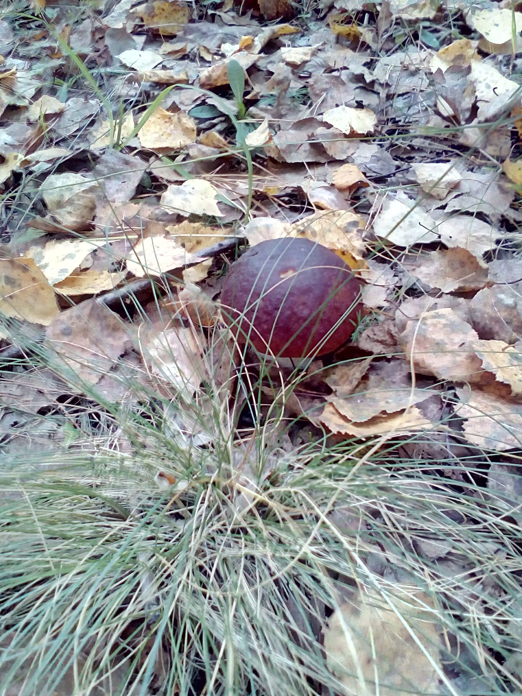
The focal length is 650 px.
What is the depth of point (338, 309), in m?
0.34
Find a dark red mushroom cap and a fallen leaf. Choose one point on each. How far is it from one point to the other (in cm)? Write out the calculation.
Dark red mushroom cap: pixel (291, 298), depth ≈ 33.5 cm
Fallen leaf: pixel (374, 423), depth ≈ 32.3 cm
Gap across the image ≈ 7.6 cm
Depth gap = 33.5 - 32.3 = 1.2 cm
Total distance = √(gap across the image² + depth gap²) = √(7.6² + 1.2²) = 7.7 cm
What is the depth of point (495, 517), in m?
0.28
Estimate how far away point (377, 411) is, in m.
0.33
